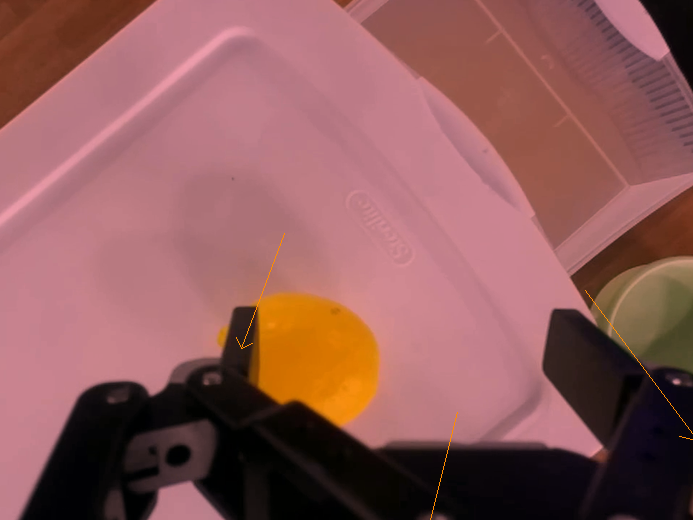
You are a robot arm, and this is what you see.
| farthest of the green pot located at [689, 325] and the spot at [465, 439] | the green pot located at [689, 325] |
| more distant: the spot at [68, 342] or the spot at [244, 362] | the spot at [68, 342] |
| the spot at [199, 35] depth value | 22 cm |
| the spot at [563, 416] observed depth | 24 cm |
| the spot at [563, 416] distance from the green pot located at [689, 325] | 43 cm |
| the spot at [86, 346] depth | 22 cm |
